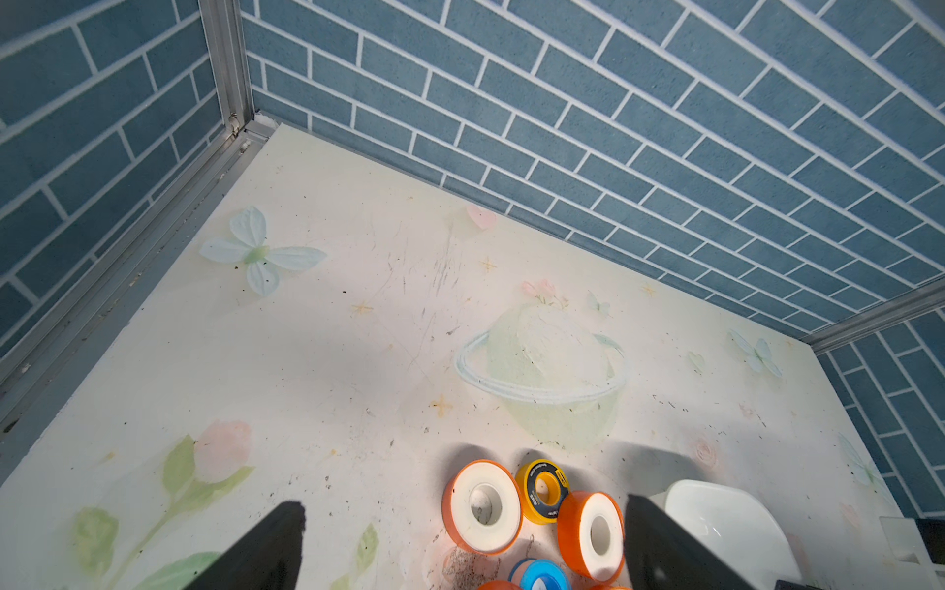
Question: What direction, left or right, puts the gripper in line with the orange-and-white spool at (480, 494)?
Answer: Right, that's it.

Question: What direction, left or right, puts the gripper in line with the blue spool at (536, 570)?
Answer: Right, that's it.

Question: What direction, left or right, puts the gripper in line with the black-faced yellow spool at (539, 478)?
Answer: Right, that's it.

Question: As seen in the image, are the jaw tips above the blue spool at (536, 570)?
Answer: Yes.

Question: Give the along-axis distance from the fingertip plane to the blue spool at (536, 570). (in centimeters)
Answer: 10.4 centimeters from the fingertips.

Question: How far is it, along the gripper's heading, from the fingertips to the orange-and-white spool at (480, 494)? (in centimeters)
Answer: 15.6 centimeters from the fingertips.

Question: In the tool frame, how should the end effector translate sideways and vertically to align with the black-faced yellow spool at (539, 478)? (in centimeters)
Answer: The gripper should go 8.3 centimeters right and 21.5 centimeters down.

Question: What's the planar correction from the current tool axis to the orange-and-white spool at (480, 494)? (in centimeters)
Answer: To line the gripper up with the orange-and-white spool at (480, 494) in its own frame, it should move 1.9 centimeters right and 20.8 centimeters down.

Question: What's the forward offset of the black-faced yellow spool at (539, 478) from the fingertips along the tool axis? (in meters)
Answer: Approx. 0.179 meters.

